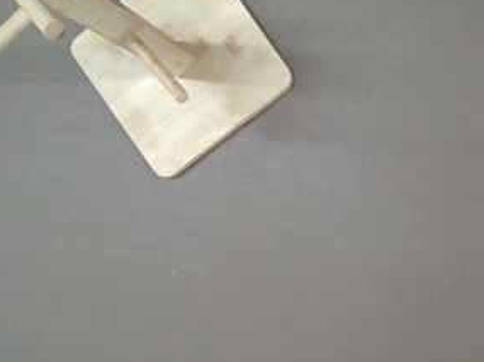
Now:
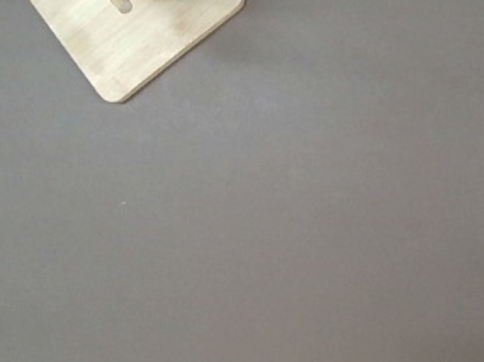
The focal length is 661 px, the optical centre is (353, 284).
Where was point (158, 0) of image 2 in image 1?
[211, 83]
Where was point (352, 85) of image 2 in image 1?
[395, 161]
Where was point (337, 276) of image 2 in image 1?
[378, 345]
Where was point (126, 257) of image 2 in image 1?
[174, 324]
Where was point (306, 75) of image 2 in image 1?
[350, 151]
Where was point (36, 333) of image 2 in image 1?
out of view
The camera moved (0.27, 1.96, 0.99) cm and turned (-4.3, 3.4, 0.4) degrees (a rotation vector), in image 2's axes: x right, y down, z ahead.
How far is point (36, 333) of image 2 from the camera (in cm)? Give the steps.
In image 1: out of view, so can't triangulate
Estimated depth ≈ 65.6 cm
